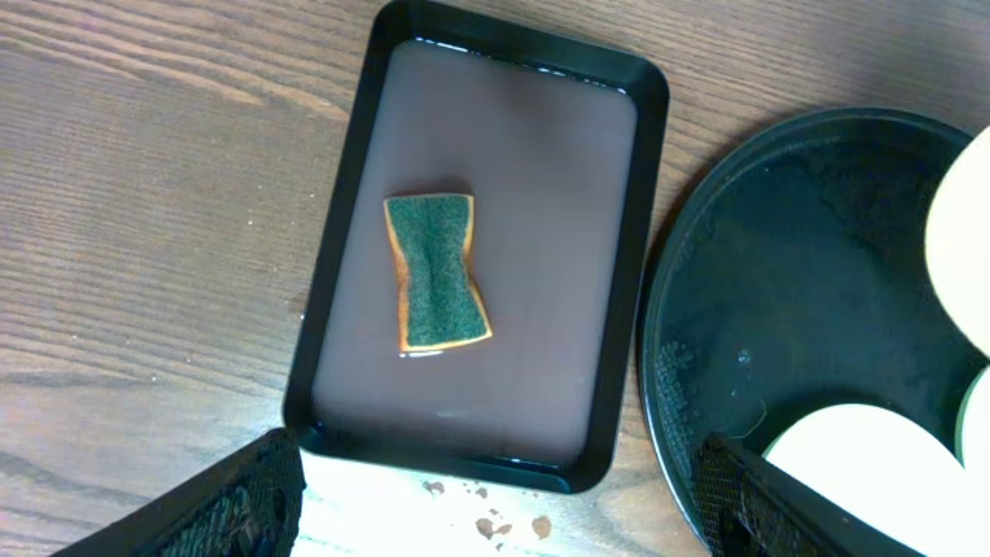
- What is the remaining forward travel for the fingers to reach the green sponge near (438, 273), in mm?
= 200
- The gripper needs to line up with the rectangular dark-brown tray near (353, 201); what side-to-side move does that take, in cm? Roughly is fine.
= left 9
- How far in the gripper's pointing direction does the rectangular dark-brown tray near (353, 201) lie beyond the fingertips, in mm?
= 235
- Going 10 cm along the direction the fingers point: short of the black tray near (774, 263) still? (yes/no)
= Yes
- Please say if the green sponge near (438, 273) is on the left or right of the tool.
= left
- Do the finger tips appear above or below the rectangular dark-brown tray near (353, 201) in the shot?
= Below
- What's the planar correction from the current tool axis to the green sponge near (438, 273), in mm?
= left 35; down 56
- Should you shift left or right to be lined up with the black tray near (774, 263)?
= right
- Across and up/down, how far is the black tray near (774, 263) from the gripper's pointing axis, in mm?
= right 194; down 72
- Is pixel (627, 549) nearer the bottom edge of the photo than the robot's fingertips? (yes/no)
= Yes
